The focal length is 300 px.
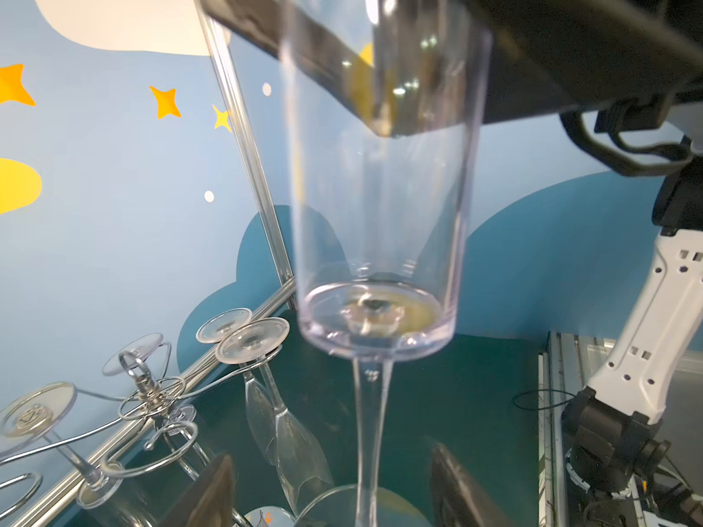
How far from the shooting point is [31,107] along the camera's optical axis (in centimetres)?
43.8

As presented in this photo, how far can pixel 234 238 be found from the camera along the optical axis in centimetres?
79.4

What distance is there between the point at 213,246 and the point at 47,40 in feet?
1.37

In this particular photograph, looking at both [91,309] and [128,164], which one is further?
[128,164]

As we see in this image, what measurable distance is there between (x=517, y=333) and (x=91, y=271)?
0.90m

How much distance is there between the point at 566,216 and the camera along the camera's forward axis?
23.17 inches

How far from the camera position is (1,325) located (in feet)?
1.31

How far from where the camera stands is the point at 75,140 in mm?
485

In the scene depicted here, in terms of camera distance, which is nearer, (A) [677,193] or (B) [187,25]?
(A) [677,193]

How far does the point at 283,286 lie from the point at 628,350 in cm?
77.4

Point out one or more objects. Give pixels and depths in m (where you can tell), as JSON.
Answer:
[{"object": "rack", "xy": [150, 401], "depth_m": 0.235}, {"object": "glass", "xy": [378, 205]}]

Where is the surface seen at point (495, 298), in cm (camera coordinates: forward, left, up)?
(70.5, -32.8, -8.0)

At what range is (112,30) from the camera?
537mm

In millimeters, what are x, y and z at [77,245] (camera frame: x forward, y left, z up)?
(485, 481, 30)

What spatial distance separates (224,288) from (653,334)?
2.612 ft

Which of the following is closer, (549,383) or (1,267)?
(1,267)

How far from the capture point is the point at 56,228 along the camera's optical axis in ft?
1.51

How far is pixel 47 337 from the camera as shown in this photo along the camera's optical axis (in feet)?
1.47
